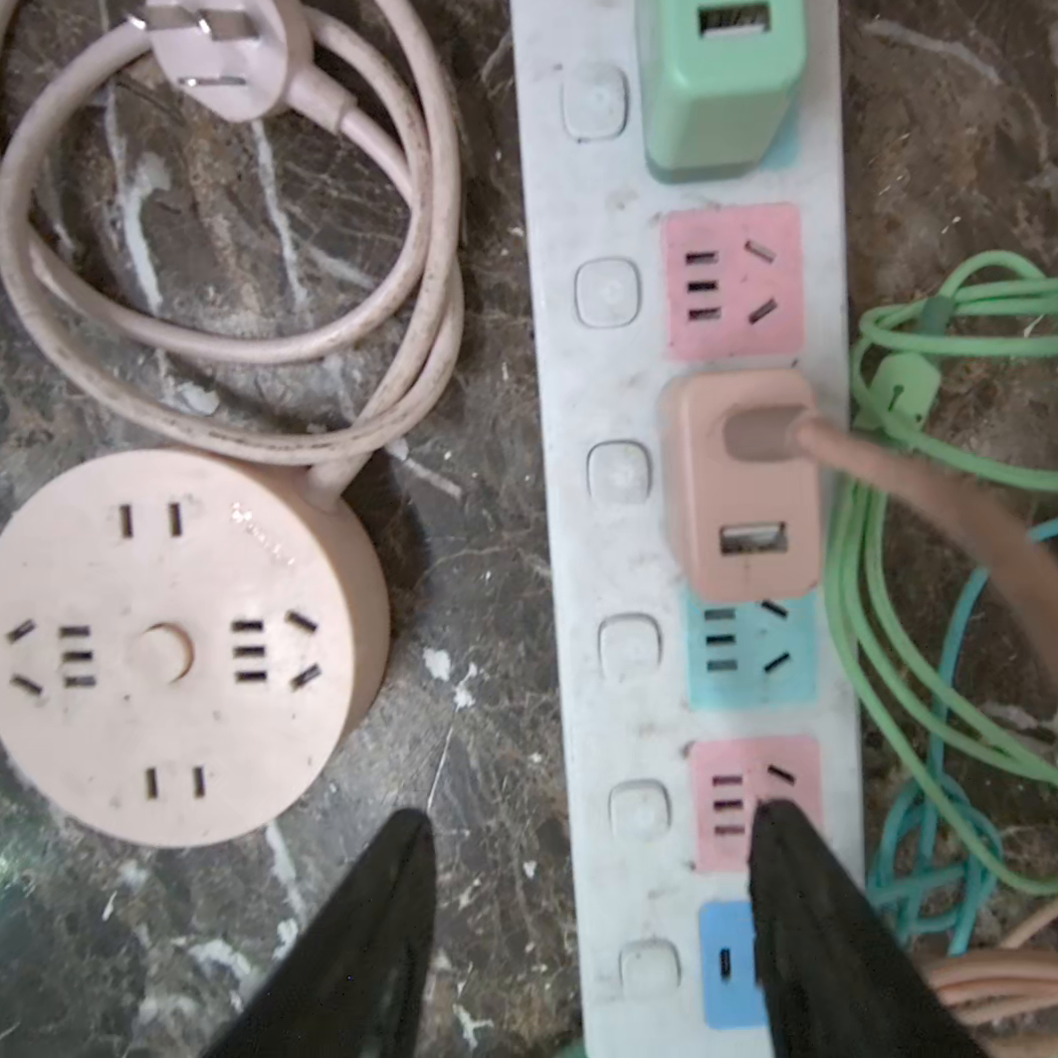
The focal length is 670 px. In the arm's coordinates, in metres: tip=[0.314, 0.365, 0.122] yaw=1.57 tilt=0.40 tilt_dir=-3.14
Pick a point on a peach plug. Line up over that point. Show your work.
Peach plug: at (745, 487)
Where the gripper would land: (587, 647)
Offset right in the picture ≈ 0.029 m
Offset up in the picture ≈ 0.043 m
Picture right, in the arm's axes = (cos(yaw), sin(yaw)) = (cos(1.57), sin(1.57)) = (0.001, 1.000)
Picture up, in the arm's axes = (-sin(yaw), cos(yaw)) = (-1.000, 0.001)
Move = offset right × picture right + offset up × picture up = 0.029 × (0.001, 1.000) + 0.043 × (-1.000, 0.001) = (-0.043, 0.029) m
Goal = tip + move = (0.314, 0.365) + (-0.043, 0.029) = (0.271, 0.394) m
Distance to move = √((-0.043)² + 0.029²) = 0.052 m
Lined up before moving (within 0.02 m)? 0.052 ≥ 0.02, so no
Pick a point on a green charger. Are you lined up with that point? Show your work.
Green charger: at (721, 44)
Where the gripper would land: (587, 647)
Offset right in the picture ≈ 0.024 m
Offset up in the picture ≈ 0.115 m
Picture right, in the arm's axes = (cos(yaw), sin(yaw)) = (cos(1.57), sin(1.57)) = (0.001, 1.000)
Picture up, in the arm's axes = (-sin(yaw), cos(yaw)) = (-1.000, 0.001)
Move = offset right × picture right + offset up × picture up = 0.024 × (0.001, 1.000) + 0.115 × (-1.000, 0.001) = (-0.115, 0.024) m
Goal = tip + move = (0.314, 0.365) + (-0.115, 0.024) = (0.199, 0.389) m
Distance to move = √((-0.115)² + 0.024²) = 0.117 m
Lined up (within 0.02 m)? 0.117 ≥ 0.02, so no
